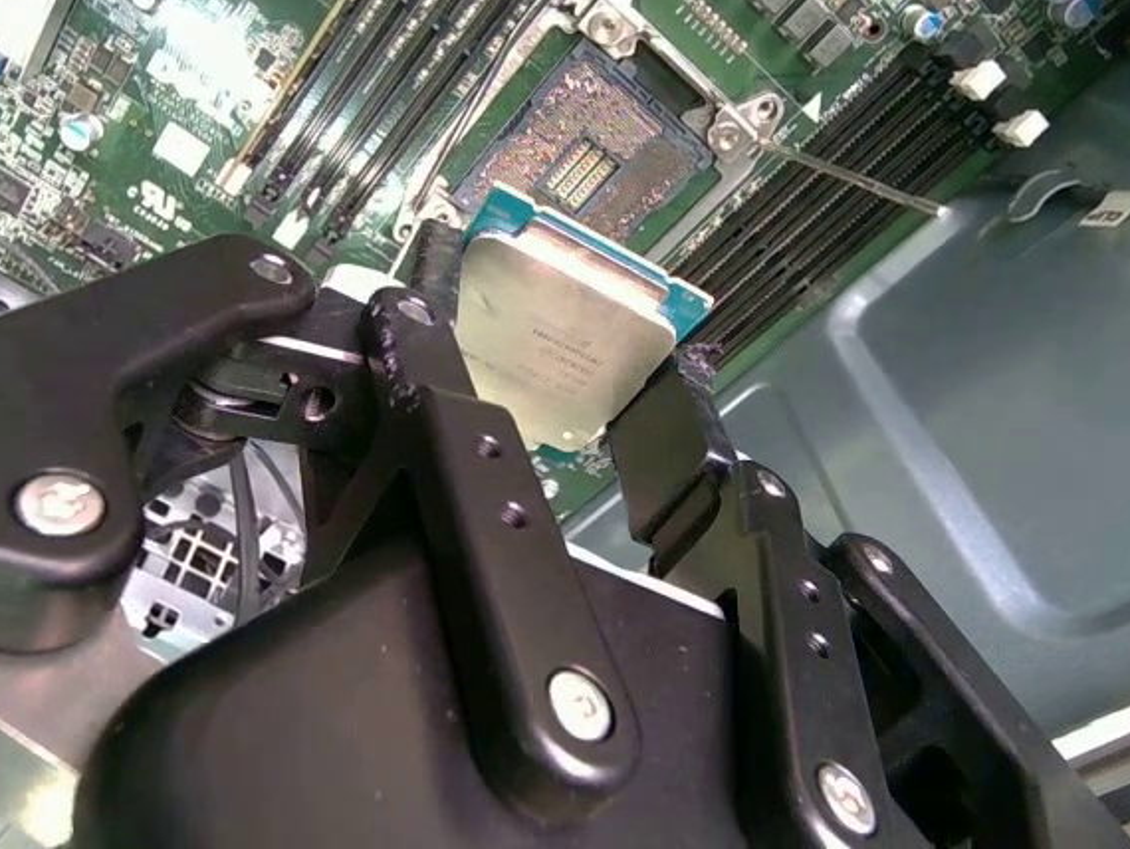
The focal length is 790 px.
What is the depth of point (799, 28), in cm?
20.4
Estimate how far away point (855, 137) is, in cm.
22.2
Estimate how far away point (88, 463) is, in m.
0.065
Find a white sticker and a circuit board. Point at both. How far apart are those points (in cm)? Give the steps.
White sticker: at (181, 149), depth ~ 22.8 cm
Circuit board: at (256, 74), depth ~ 21.6 cm
Difference in the image plane ~ 3.1 cm
Depth difference = 22.8 - 21.6 = 1.2 cm
Straight-line distance = sqrt(difference in the image plane**2 + depth difference**2) = sqrt(3.1**2 + 1.2**2) = 3.3 cm
